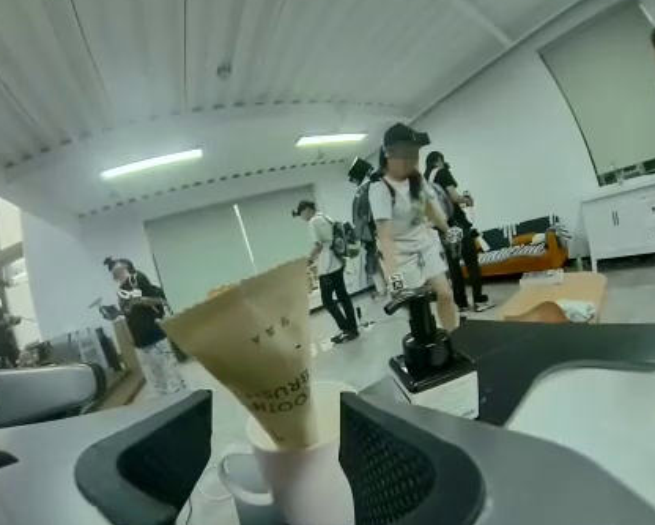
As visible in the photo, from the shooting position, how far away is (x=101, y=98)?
1.221 meters

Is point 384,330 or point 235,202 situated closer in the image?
point 384,330

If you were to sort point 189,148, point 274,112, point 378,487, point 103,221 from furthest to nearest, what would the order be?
1. point 103,221
2. point 274,112
3. point 189,148
4. point 378,487

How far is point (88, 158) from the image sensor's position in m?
1.701

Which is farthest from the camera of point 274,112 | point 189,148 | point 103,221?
point 103,221

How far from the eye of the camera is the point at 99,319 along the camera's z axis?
8.512 feet

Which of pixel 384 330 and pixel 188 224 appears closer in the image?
pixel 384 330

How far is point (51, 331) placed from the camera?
183.3 centimetres

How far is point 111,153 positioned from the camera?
1.856m

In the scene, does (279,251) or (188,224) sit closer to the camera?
(188,224)

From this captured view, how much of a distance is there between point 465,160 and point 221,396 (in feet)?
14.178

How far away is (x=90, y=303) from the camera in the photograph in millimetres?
2519

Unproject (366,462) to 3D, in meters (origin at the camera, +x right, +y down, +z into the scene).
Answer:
(0.021, 0.083, 0.083)

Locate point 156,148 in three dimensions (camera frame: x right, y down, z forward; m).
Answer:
(-1.961, -1.426, 2.234)

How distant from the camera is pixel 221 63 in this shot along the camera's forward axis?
1615 mm

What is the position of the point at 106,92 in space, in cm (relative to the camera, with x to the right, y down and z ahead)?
(-171.5, -149.9, 120.2)

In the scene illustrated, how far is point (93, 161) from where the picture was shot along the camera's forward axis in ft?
5.871

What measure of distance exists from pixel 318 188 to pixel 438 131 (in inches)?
92.51

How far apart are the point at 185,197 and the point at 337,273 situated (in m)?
2.978

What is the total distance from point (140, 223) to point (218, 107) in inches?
95.70

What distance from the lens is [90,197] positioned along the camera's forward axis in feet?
7.640

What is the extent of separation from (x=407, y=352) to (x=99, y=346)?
4.277 m

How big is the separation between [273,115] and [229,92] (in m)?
0.604
